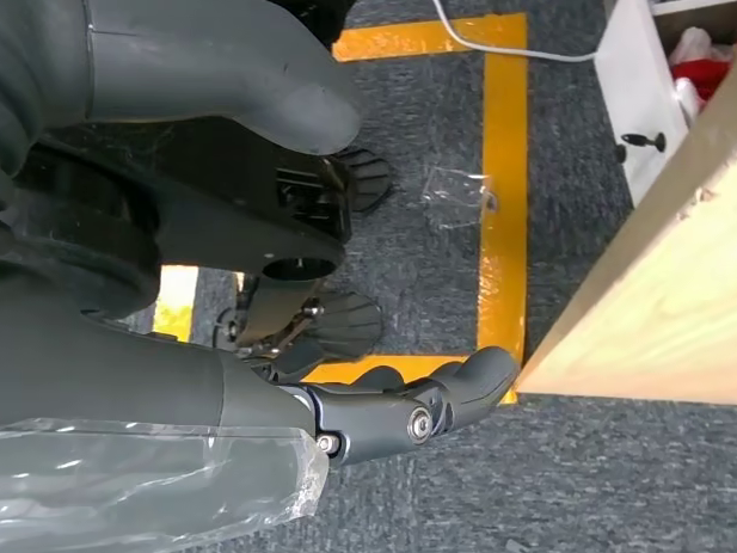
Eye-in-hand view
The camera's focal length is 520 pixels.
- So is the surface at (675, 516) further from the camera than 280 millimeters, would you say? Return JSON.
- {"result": true}
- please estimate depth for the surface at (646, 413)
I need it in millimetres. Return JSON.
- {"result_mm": 690}
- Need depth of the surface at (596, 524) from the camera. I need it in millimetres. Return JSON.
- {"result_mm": 664}
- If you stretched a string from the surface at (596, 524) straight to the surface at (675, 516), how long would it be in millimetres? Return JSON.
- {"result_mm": 99}
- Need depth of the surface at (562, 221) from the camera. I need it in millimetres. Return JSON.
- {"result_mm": 787}
